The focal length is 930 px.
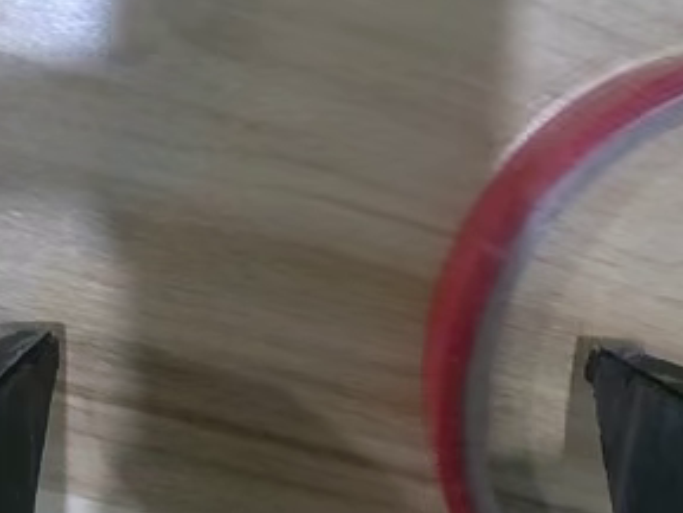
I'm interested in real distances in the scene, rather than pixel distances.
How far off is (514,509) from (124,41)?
8.8 cm

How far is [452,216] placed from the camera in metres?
0.131

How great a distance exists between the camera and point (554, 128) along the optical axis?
12.9 centimetres

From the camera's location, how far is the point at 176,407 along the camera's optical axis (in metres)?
0.132

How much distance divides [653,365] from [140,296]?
6.8 cm

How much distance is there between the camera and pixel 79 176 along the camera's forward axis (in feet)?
0.406

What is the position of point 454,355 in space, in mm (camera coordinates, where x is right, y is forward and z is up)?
(15, 131, -14)

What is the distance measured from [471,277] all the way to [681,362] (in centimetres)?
3.6

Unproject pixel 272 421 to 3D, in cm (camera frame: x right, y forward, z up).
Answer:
(-1.0, 13.4, -2.4)

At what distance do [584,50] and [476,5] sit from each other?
1.6 cm

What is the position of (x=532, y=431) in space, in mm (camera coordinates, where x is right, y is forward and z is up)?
(28, 140, -26)

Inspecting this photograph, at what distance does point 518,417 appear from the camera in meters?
0.139

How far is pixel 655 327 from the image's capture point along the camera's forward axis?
138mm

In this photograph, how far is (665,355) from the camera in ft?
0.458

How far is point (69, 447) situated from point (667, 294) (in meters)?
0.088

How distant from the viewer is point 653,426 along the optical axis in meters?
0.113

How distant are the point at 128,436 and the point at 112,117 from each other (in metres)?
0.045

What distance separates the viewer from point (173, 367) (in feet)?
0.429
